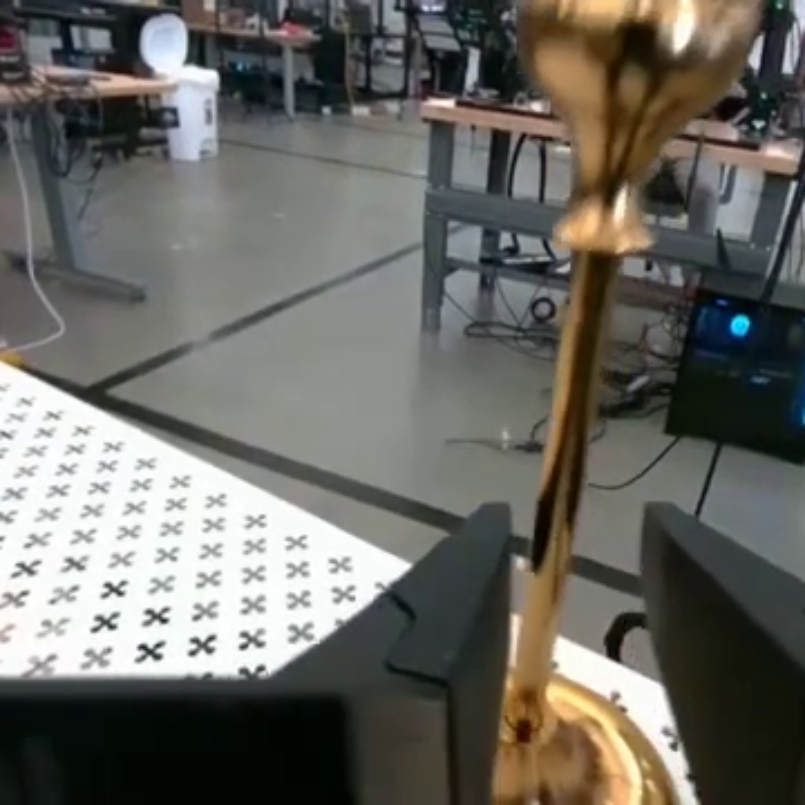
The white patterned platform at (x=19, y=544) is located 167 mm from the end effector's fingertips.
